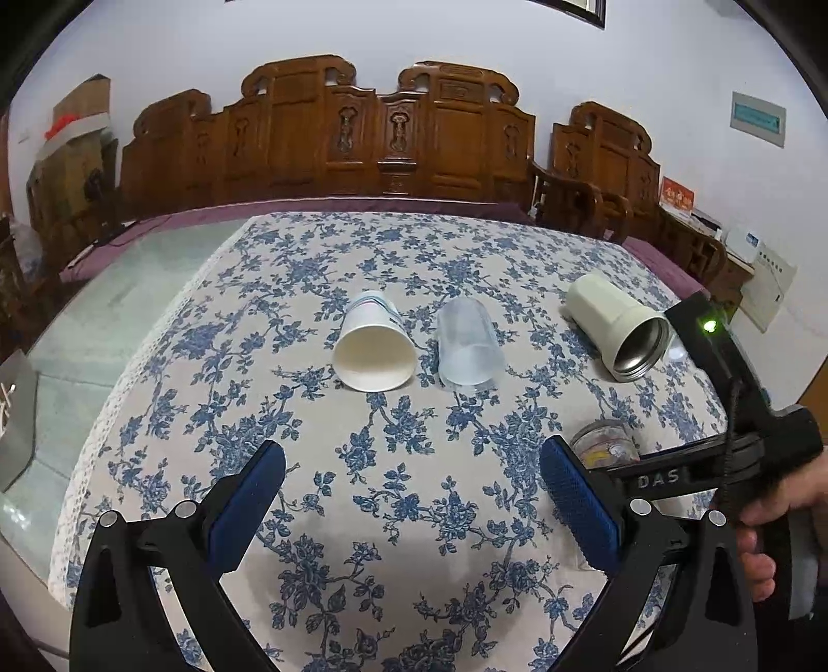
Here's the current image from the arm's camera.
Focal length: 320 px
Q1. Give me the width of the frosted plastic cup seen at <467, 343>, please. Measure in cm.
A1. 5.4 centimetres

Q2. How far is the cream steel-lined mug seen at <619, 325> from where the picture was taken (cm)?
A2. I'd estimate 28.8 centimetres.

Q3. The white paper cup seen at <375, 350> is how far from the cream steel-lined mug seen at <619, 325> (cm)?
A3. Somewhere around 25.3 centimetres.

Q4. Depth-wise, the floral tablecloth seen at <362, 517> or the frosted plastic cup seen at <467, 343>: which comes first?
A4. The floral tablecloth is closer.

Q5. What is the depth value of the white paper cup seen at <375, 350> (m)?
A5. Roughly 0.264 metres from the viewpoint.

